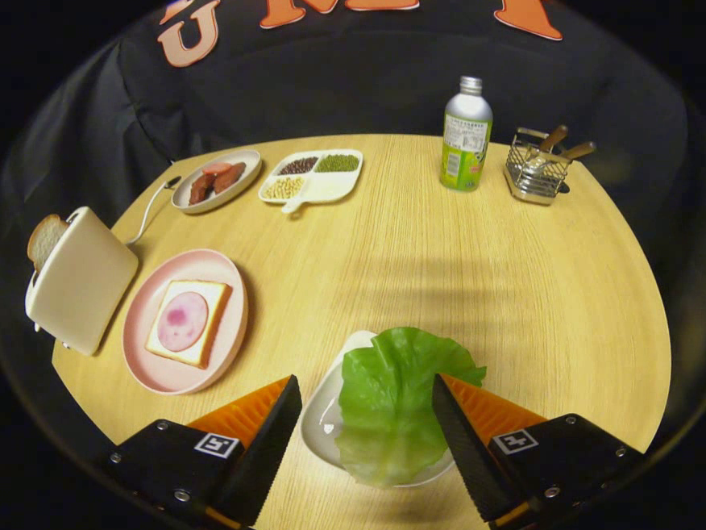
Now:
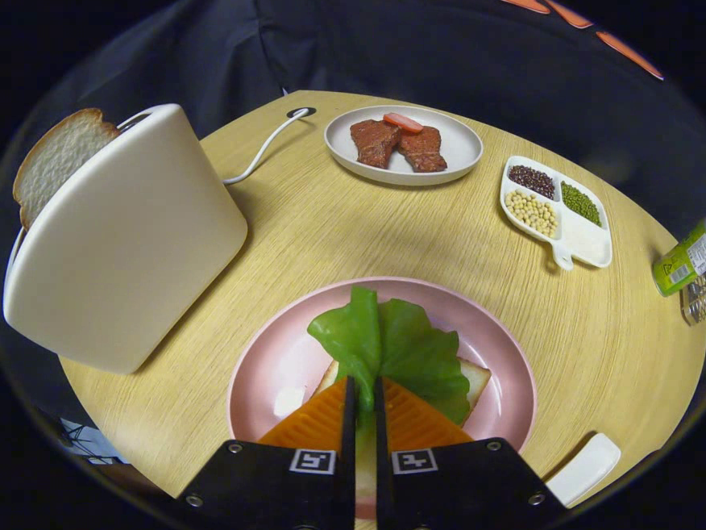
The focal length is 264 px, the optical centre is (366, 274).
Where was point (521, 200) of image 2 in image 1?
[278, 184]
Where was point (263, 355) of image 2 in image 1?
[141, 309]
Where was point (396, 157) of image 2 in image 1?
[211, 194]
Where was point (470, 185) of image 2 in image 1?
[254, 189]
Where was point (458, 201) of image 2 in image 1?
[241, 204]
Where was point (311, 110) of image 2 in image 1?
[177, 178]
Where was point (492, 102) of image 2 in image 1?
[298, 118]
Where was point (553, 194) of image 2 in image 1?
[311, 170]
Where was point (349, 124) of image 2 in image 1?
[190, 183]
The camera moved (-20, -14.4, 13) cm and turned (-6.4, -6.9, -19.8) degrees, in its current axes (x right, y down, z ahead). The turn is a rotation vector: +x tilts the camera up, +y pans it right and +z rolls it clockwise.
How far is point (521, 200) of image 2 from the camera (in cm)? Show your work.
Match in image 1: (278, 184)
Lens distortion: too large to triangulate
Estimated depth ≈ 25.0 cm
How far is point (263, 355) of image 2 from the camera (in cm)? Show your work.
Match in image 1: (141, 309)
Lens distortion: too large to triangulate
Estimated depth ≈ 16.8 cm
